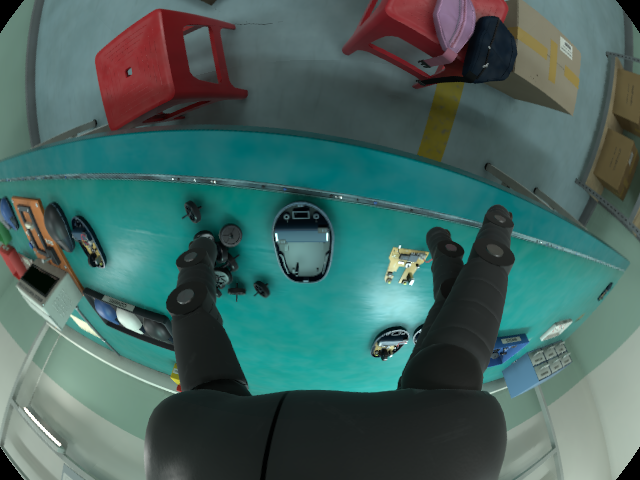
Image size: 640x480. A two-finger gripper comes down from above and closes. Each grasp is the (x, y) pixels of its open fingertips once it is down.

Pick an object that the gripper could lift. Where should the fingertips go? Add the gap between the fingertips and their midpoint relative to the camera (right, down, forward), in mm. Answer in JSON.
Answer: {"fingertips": [[369, 337], [412, 333]], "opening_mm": 79, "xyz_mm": [125, 167, 363]}

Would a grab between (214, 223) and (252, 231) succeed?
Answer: Yes

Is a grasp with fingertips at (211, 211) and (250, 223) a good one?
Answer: No

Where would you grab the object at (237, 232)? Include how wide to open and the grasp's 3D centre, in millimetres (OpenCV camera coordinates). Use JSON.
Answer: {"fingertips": [[214, 220], [251, 241]], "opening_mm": 46, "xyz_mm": [-94, -9, 234]}

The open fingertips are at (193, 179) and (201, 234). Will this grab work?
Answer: No

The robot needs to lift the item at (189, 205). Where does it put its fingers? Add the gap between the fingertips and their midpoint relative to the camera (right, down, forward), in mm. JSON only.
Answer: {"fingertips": [[180, 194], [209, 222]], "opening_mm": 45, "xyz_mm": [-132, -33, 217]}

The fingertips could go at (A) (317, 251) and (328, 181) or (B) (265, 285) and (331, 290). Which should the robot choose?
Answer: A

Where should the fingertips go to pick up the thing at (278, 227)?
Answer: [[265, 244], [343, 243]]

